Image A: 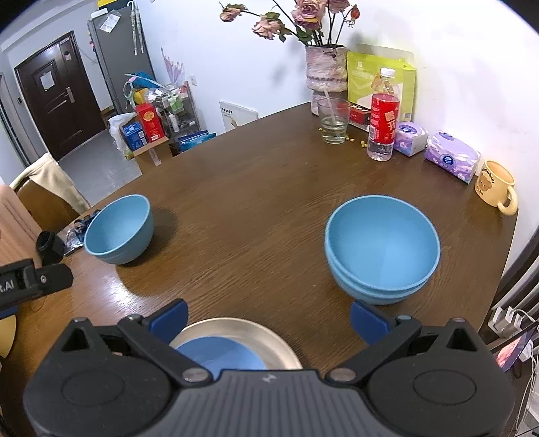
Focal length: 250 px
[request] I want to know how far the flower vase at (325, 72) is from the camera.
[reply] approximately 603 millimeters
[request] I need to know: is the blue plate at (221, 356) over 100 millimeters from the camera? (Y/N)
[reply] Y
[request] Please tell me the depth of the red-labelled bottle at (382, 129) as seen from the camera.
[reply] approximately 481 millimeters
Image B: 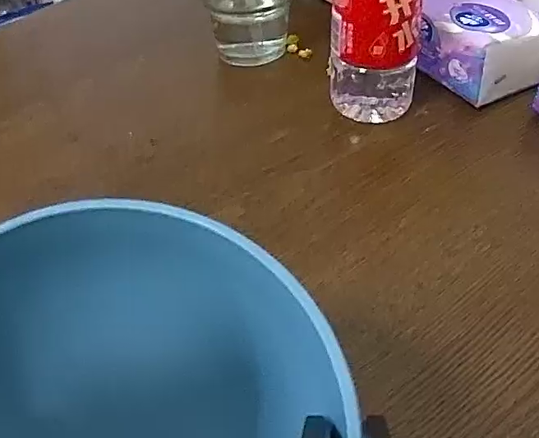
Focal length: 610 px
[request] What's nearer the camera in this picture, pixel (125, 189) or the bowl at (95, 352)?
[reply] the bowl at (95, 352)
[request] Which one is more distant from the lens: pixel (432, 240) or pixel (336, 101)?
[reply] pixel (336, 101)
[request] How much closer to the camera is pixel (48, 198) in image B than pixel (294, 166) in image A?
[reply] 134 millimeters
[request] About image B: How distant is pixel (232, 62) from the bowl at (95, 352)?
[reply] approximately 390 millimeters
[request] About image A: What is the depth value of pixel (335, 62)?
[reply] approximately 574 millimeters
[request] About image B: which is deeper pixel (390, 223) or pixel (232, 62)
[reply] pixel (232, 62)
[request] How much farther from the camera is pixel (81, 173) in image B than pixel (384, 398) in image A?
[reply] 401 millimeters
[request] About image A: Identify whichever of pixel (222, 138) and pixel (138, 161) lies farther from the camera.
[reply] pixel (138, 161)
